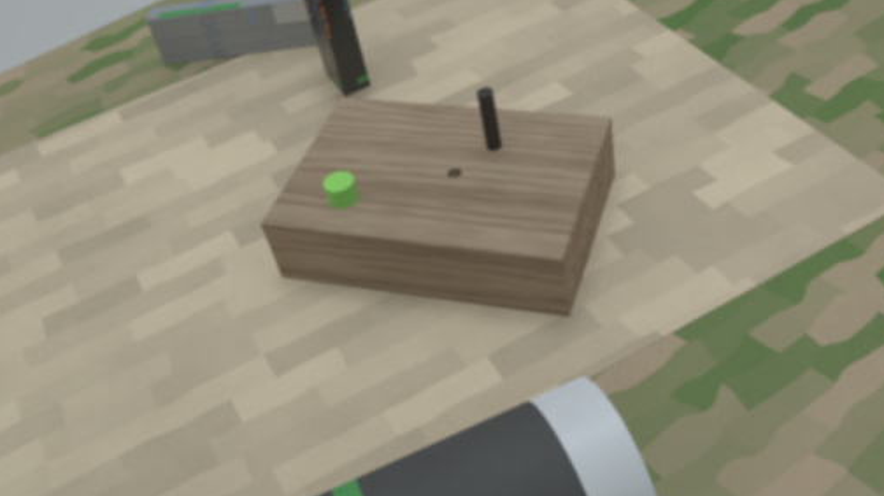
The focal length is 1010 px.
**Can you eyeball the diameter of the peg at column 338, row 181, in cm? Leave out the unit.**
1.0

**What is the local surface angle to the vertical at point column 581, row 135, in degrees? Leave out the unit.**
90

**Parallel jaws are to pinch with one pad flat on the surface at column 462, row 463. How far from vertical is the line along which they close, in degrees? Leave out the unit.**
8

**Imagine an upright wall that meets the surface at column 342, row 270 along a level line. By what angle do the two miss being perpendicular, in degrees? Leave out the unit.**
90

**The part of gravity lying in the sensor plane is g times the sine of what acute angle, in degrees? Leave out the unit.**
46

